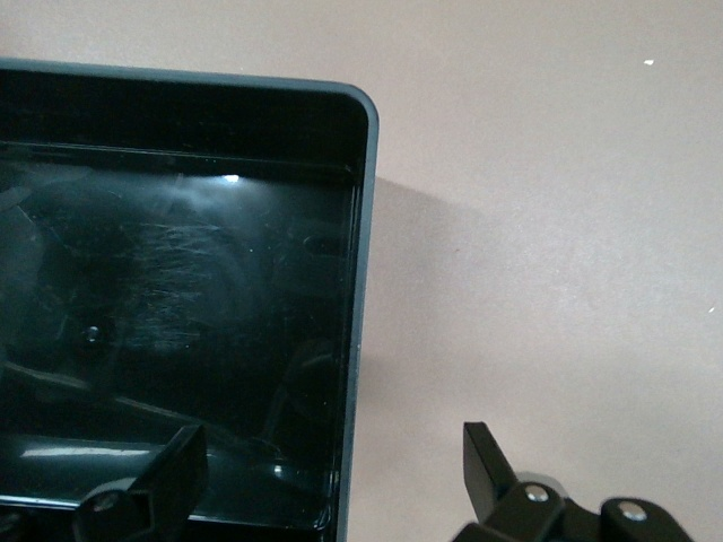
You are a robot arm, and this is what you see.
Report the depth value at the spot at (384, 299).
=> Its depth is about 25.8cm.
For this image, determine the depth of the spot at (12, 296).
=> Approximately 25.8cm.
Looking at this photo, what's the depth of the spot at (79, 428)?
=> 26.1cm or so.
